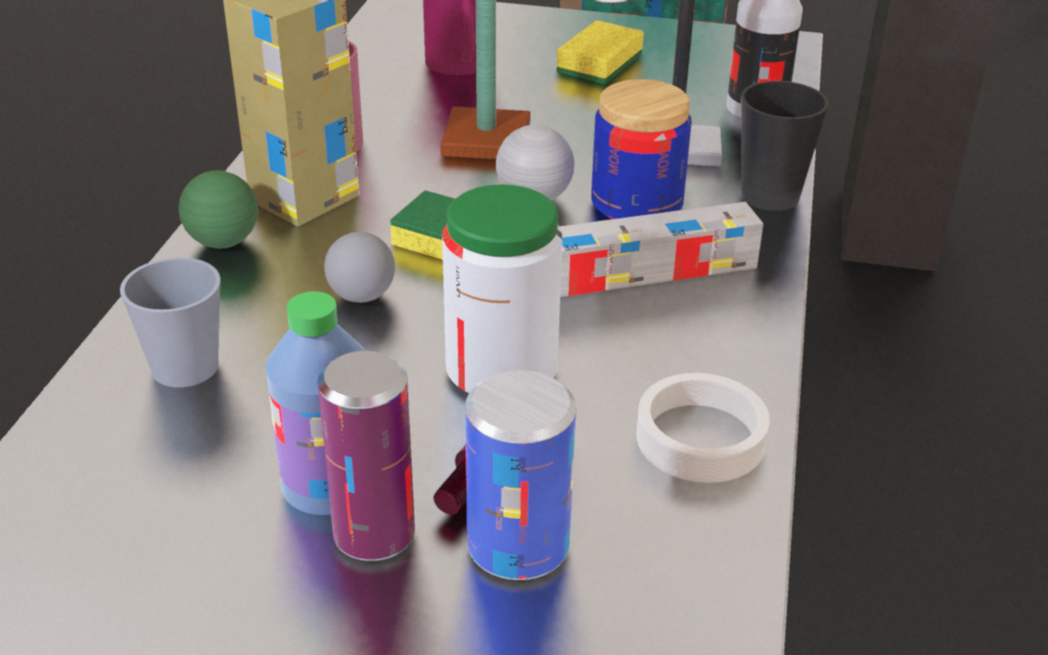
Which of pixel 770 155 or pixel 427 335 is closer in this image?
pixel 427 335

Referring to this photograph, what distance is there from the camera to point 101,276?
2.436 m

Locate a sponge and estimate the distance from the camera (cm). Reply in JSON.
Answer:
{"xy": [599, 51], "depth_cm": 139.4}

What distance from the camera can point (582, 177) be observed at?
1226 millimetres

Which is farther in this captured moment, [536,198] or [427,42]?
[427,42]

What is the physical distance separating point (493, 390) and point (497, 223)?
0.160 metres

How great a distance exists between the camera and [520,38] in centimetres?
148.9

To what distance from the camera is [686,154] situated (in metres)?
1.135

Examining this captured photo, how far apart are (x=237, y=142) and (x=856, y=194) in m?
1.363

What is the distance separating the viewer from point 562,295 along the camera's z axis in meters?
1.060

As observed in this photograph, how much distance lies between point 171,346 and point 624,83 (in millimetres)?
471

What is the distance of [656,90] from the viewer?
1135mm

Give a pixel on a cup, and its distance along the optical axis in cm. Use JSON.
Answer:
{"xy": [779, 141], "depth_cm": 112.9}

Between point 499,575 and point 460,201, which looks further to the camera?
point 460,201

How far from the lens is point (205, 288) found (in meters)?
0.964

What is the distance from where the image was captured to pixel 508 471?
74.9 cm

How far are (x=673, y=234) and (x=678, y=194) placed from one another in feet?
0.344

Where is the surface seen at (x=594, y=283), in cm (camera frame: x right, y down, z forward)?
(5.9, -3.6, 106.2)

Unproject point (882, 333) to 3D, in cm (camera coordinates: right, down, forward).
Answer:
(65.0, 1.1, 232.1)
